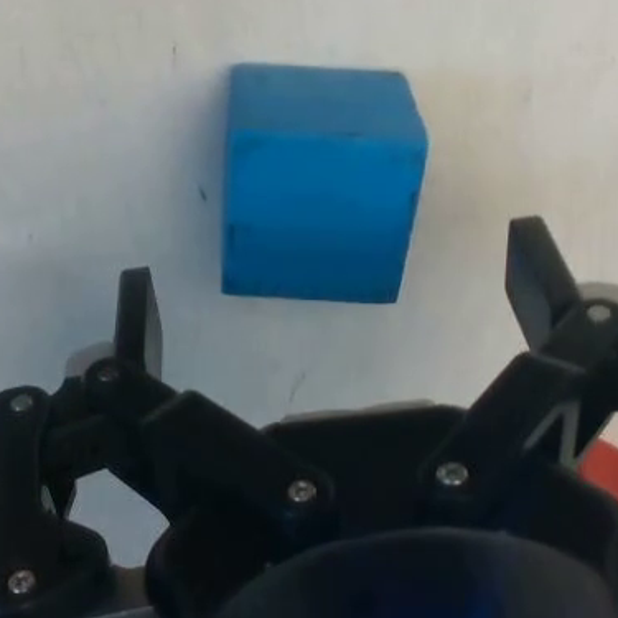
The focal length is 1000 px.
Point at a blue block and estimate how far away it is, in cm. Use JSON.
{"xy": [323, 183], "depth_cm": 25.8}
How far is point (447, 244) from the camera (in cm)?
32.4
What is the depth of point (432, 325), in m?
0.344
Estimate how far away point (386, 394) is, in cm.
36.4
